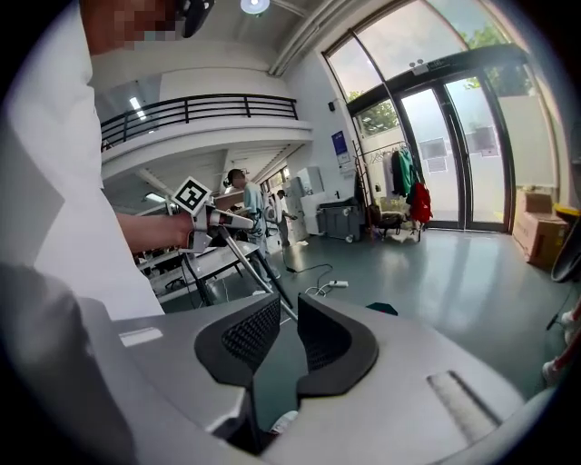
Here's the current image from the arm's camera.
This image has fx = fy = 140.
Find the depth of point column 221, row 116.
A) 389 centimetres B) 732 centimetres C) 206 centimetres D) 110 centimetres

C)

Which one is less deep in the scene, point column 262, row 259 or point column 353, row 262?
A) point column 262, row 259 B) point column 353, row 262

A)

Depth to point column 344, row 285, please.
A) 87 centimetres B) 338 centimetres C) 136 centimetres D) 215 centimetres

C)

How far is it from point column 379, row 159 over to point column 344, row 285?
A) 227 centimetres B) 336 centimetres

A)

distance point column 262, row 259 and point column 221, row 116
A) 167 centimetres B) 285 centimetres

B)

